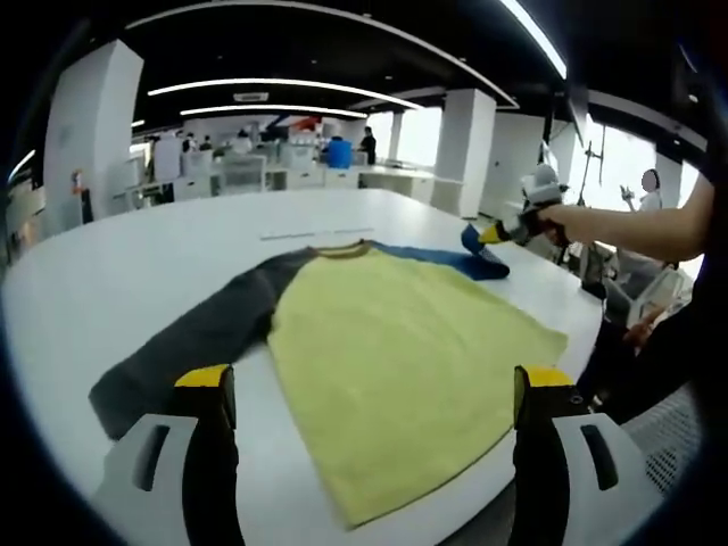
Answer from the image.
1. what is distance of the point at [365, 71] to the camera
That's 363.8 cm.
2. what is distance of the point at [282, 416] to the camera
That's 16.3 cm.
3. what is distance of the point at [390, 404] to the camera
That's 18.9 cm.
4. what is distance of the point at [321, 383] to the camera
That's 20.1 cm.
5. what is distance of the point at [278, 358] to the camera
That's 21.9 cm.
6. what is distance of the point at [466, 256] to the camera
That's 52.2 cm.
